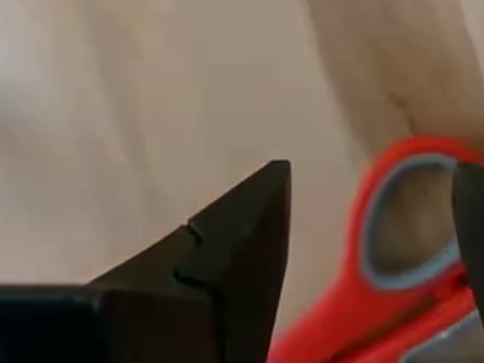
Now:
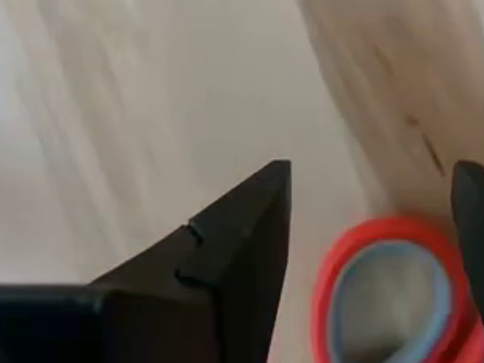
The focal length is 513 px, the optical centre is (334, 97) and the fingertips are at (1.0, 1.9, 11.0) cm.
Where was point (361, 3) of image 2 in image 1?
[360, 1]
